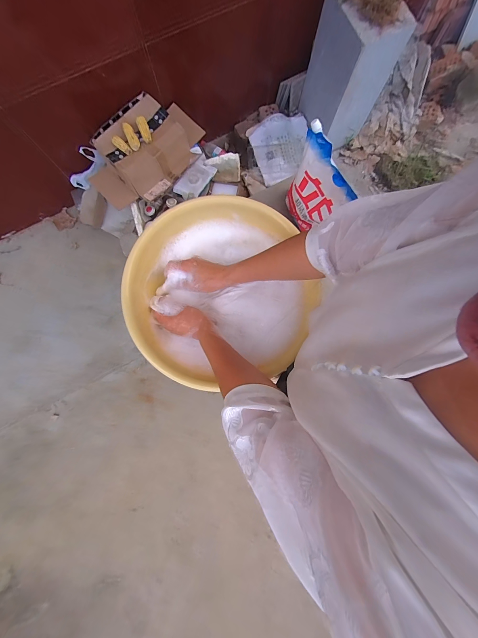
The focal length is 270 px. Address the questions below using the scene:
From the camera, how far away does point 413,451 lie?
0.180m

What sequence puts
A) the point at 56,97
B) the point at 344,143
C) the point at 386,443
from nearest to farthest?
the point at 386,443 < the point at 56,97 < the point at 344,143

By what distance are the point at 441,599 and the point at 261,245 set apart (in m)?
0.536

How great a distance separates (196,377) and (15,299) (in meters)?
1.574

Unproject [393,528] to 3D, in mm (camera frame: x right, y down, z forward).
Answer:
(94, 128, 162)

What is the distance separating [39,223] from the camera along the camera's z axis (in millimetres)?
1564

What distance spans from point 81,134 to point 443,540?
65.73 inches

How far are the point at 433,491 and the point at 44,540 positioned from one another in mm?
1900

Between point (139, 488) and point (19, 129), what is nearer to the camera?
point (19, 129)

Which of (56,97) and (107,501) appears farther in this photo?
(107,501)

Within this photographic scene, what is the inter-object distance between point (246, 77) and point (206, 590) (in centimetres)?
270.4

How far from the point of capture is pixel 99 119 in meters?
1.222

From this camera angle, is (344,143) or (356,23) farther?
(344,143)

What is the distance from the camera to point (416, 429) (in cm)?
18.5

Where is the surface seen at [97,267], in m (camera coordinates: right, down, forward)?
(-0.817, -0.294, 1.533)

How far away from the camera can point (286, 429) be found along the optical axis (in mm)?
313

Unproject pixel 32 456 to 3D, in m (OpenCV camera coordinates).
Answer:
(-1.079, 0.719, 1.393)

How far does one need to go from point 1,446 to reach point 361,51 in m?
2.622

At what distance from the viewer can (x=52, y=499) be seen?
4.457 ft

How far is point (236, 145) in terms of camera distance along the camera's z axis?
1619 millimetres

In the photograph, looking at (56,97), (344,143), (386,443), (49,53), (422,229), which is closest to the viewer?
(386,443)

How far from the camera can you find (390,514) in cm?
16.8

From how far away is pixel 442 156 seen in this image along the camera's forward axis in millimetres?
1814
